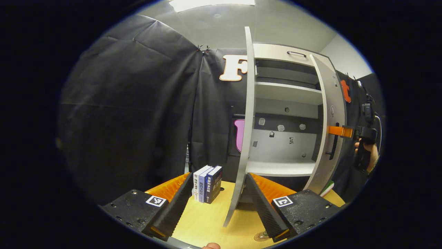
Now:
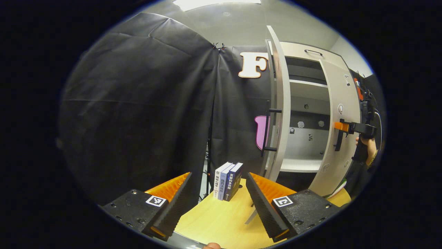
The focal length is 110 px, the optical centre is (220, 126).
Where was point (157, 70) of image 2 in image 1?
[137, 74]
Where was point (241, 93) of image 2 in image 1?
[222, 96]
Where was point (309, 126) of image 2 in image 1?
[289, 129]
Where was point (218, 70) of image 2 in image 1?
[200, 73]
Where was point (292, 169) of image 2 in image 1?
[269, 173]
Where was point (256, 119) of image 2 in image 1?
[235, 122]
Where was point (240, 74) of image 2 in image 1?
[221, 77]
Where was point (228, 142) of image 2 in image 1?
[208, 145]
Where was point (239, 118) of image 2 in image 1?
[218, 121]
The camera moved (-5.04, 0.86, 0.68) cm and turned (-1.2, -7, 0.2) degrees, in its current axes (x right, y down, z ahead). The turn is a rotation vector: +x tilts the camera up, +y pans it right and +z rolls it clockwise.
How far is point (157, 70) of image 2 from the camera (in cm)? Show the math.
In image 1: (137, 74)
Lens distortion: too large to triangulate
Depth ≈ 35.5 cm
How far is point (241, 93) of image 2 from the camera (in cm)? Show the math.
In image 1: (222, 96)
Lens distortion: too large to triangulate
Depth ≈ 77.4 cm
